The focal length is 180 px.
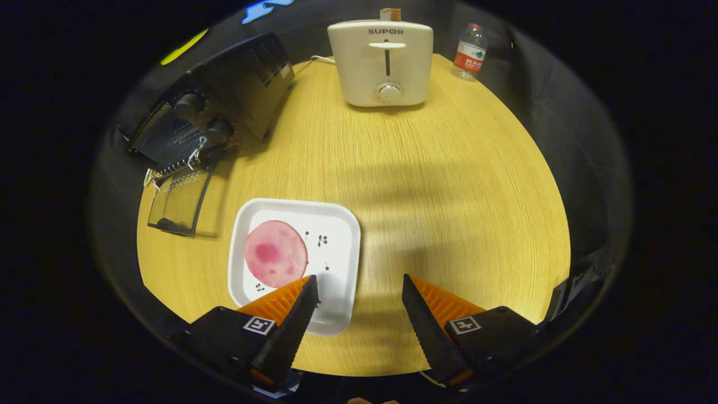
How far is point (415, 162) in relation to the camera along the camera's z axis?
19.2cm

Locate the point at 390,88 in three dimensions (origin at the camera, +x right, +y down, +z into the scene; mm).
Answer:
(34, -174, 188)

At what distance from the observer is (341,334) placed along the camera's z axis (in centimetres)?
12.9

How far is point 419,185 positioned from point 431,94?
218 millimetres

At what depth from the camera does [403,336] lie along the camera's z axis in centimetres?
12.3

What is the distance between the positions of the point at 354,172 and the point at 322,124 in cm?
10.9

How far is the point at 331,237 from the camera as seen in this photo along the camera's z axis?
0.535 ft

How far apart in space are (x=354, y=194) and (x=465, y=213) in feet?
0.39

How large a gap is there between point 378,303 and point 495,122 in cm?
34.6

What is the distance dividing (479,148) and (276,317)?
0.29 metres

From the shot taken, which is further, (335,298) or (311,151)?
(311,151)

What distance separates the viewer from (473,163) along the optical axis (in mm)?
187

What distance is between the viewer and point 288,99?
0.878 feet

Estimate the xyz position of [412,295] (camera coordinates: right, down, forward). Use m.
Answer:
(0.035, 0.075, 0.110)

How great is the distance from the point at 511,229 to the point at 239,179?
13.80 inches

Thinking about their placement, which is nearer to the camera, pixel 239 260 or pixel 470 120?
pixel 239 260

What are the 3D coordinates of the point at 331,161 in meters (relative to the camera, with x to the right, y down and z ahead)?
(-0.038, -0.057, 0.200)

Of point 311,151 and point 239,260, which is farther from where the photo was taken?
point 311,151

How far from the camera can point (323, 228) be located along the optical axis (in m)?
0.17

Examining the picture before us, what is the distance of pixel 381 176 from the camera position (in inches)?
7.38

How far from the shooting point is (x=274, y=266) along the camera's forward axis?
152 mm
